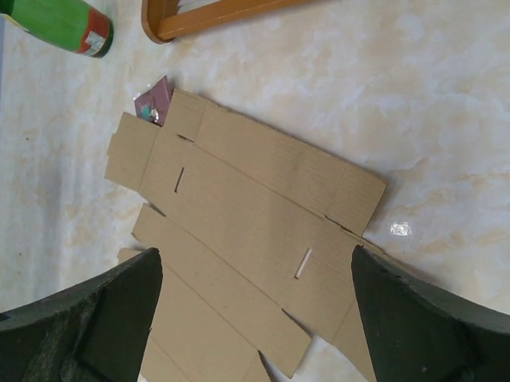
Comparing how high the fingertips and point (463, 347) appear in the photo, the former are higher.
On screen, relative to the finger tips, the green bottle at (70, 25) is higher.
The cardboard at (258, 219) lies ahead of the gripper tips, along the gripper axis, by 12 cm.
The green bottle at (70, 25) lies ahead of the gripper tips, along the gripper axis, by 37 cm.
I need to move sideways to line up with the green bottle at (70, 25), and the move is 24 cm to the left.
